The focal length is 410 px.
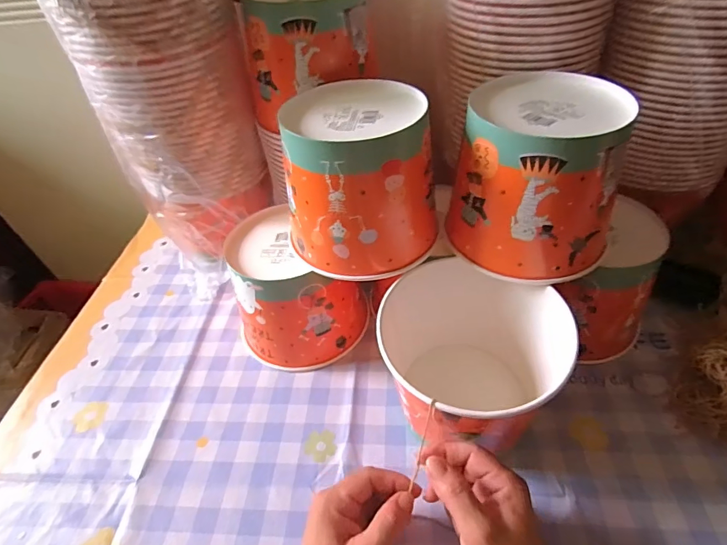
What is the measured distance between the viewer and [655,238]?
401 millimetres

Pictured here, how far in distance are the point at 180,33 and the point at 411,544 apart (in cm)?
50.8

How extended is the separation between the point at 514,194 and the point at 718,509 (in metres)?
0.328

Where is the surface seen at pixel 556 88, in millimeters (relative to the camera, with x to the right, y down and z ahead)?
(174, -167, 363)

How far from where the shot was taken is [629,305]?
0.410 m

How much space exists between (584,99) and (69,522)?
602 mm

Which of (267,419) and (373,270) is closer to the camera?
(373,270)

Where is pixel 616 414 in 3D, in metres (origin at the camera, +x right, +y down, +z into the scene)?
(0.259, 0.145, 0.424)

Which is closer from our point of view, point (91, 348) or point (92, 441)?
point (92, 441)

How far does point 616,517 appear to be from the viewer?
363mm

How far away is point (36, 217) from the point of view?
3.064ft

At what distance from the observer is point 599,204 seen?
33.4 cm

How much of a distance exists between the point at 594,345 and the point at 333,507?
312 millimetres

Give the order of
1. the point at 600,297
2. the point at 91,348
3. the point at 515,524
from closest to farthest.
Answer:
the point at 515,524 → the point at 600,297 → the point at 91,348

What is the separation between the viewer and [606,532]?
355mm

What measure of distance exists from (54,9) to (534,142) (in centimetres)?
43.7

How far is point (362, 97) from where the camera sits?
0.394 metres

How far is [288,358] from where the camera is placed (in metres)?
0.488

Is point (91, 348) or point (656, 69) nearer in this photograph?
point (656, 69)

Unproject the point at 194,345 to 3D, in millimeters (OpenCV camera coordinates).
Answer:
(-216, 92, 539)

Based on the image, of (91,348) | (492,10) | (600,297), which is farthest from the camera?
(91,348)

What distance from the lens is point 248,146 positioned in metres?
0.518

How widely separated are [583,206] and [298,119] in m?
0.256
